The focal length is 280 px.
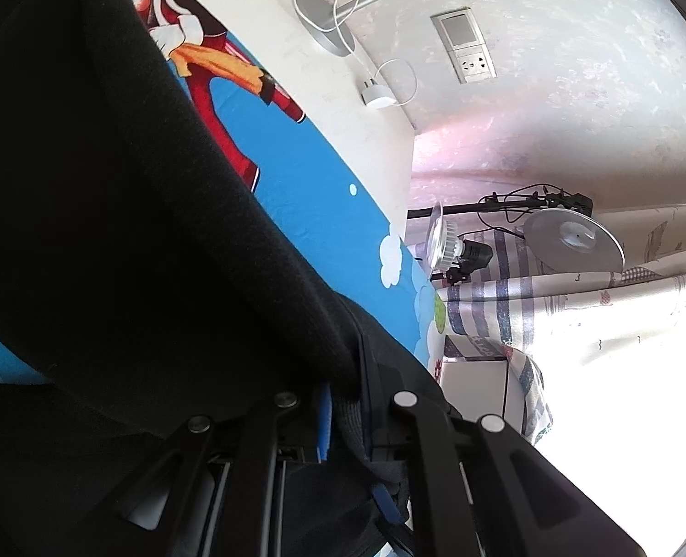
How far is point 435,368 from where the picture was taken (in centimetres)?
48.9

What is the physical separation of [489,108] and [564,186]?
349mm

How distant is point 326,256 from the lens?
25.9 cm

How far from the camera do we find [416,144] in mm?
671

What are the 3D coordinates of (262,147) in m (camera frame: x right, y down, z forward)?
(-0.064, -0.104, 0.201)

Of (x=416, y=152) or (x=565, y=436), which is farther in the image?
(x=416, y=152)

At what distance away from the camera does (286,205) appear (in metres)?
0.22

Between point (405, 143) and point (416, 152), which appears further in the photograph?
point (416, 152)

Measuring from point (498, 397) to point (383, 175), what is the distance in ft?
1.47

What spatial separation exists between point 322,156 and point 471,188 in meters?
0.65

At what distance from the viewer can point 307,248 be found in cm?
23.8

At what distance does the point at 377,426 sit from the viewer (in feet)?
0.24

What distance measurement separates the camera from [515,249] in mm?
661

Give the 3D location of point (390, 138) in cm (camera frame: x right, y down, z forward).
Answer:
(9.0, -26.8, 49.1)

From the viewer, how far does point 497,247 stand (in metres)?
0.68

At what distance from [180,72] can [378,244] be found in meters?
0.28

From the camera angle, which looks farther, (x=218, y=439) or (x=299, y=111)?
(x=299, y=111)

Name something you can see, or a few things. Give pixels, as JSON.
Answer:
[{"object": "black pants", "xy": [119, 249]}]
